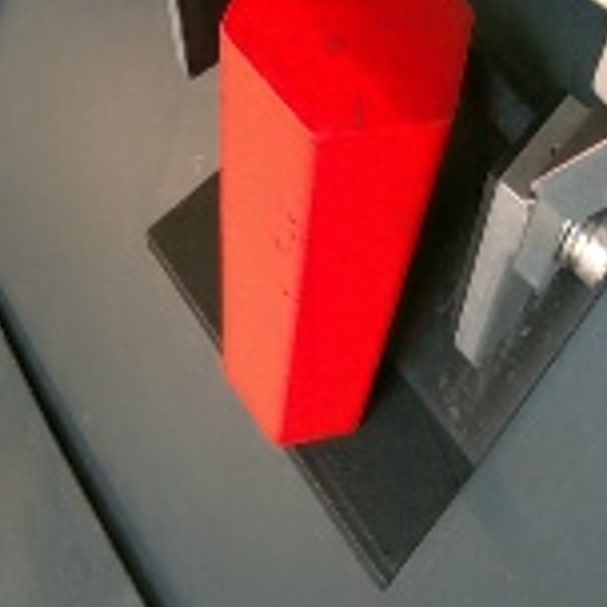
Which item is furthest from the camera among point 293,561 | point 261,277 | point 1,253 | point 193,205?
point 1,253

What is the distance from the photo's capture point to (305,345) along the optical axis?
6.00 inches

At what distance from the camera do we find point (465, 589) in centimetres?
20.7

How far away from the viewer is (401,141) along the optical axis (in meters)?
0.111

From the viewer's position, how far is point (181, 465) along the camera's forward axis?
0.274 m

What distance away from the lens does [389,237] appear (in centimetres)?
13.0

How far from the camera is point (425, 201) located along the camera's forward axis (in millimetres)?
126

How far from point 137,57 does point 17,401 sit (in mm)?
145

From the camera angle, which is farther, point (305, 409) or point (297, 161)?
point (305, 409)

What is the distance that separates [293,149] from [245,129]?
0.050ft

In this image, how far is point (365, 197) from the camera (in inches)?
4.69

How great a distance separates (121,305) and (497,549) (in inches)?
7.01

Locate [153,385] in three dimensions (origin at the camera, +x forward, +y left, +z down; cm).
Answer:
(27.8, 6.7, 2.7)

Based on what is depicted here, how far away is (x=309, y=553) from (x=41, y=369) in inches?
6.56

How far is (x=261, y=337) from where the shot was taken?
6.35 inches

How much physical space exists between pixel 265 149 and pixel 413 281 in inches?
3.63

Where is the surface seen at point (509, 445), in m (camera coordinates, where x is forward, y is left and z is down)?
(0.195, -0.064, 0.033)

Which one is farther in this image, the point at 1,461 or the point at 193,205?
the point at 1,461

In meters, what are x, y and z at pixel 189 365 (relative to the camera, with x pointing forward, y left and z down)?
(0.265, 0.048, 0.020)

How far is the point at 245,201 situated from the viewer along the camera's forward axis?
135 mm

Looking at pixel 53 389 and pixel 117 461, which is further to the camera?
pixel 53 389

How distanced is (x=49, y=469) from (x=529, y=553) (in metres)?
0.220

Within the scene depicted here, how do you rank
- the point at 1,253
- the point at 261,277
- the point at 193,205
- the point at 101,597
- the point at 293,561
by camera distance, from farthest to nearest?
the point at 1,253 → the point at 101,597 → the point at 293,561 → the point at 193,205 → the point at 261,277
